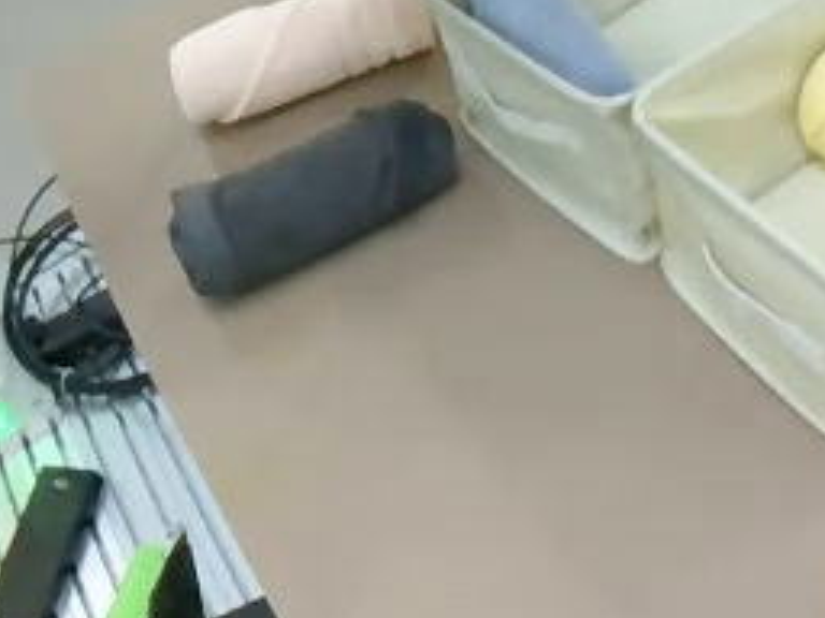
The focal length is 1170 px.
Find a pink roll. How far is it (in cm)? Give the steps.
Location: (249, 62)
Edge pixels: (282, 1), (317, 92)
Size in the image = √((317 − 282)² + (92 − 1)²) = 97 px
Real size ≈ 7.8 cm
Distance = focal length × real size / size in the image = 1170 × 7.8 / 97 = 94.1 cm
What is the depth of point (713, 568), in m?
0.611
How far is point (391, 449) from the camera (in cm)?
71.2
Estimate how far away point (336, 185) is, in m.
0.789
